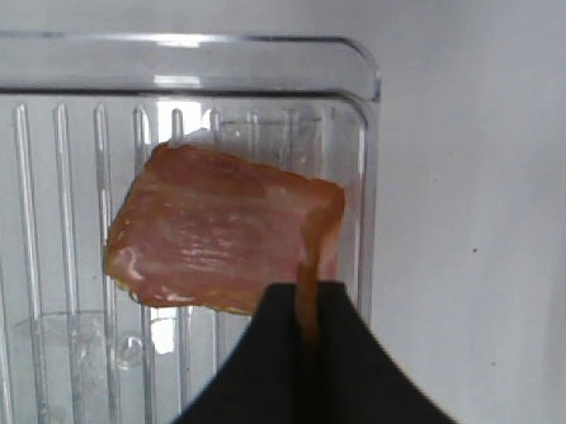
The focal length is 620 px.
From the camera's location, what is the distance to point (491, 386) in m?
0.21

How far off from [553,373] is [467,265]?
1.92 inches

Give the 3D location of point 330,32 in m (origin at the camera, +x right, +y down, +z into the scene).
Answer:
(0.014, -0.052, 0.176)

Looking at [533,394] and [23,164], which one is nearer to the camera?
[23,164]

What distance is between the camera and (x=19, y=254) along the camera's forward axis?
193mm

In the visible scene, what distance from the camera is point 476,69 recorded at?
0.591 feet

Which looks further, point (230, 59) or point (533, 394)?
point (533, 394)

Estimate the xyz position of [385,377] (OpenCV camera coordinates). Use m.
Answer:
(0.014, 0.022, 0.085)

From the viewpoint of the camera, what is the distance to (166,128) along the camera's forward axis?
0.598ft

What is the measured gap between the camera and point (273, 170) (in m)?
0.18

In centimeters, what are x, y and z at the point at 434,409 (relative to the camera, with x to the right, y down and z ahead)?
(1.9, 2.4, 7.9)

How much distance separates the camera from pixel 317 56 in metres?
0.18

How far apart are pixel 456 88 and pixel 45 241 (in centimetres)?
13.1

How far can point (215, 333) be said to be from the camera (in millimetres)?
201

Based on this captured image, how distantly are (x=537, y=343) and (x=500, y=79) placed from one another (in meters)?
0.09

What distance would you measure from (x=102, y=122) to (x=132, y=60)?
2.0 centimetres

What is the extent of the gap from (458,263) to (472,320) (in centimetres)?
2.0

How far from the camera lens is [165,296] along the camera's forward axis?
0.620 ft

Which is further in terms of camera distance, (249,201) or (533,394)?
(533,394)

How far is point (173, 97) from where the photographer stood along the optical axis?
0.589 feet

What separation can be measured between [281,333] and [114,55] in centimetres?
11.1
